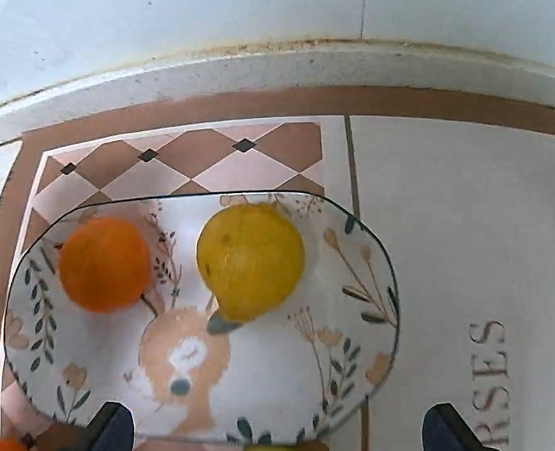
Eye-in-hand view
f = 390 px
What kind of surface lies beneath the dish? The dish sits on a flat, printed surface with a brown border, a diamond-check section and a plain pale section.
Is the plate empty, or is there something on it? It is not empty; it has fruit on it.
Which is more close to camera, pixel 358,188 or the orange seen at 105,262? the orange seen at 105,262
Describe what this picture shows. An orange and a yellow lemon-like fruit sit on a white plate decorated with a lion and plants, with dark gripper tips visible at the bottom edge.
